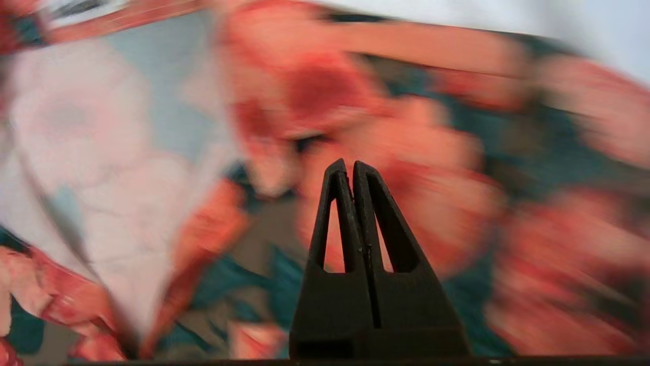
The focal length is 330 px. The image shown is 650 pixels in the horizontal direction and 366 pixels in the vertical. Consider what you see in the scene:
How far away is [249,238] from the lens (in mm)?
194

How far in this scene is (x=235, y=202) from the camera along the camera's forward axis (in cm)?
19.5

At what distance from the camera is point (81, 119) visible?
0.21m

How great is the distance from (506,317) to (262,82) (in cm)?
18.3

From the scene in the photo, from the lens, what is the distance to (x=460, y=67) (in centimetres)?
17.2

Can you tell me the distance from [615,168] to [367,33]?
142mm

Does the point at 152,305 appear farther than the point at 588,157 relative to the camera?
Yes

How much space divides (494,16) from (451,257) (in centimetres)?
13.3

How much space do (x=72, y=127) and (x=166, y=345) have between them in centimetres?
15.1

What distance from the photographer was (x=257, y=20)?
0.18m

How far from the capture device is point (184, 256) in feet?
0.65

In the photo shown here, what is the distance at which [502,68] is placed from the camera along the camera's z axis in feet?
0.54

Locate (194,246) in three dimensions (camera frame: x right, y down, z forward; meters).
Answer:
(-0.080, 0.038, 0.197)

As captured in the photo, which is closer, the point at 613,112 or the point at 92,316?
the point at 613,112

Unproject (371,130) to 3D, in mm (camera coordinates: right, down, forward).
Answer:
(25, -30, 182)

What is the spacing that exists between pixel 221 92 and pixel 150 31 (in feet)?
0.20

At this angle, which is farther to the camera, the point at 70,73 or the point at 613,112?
the point at 70,73

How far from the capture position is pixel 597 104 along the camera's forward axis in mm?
154

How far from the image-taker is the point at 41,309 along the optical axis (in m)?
0.20

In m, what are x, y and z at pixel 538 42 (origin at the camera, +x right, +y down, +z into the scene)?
(0.107, -0.071, 0.162)

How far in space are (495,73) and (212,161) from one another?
0.17 m
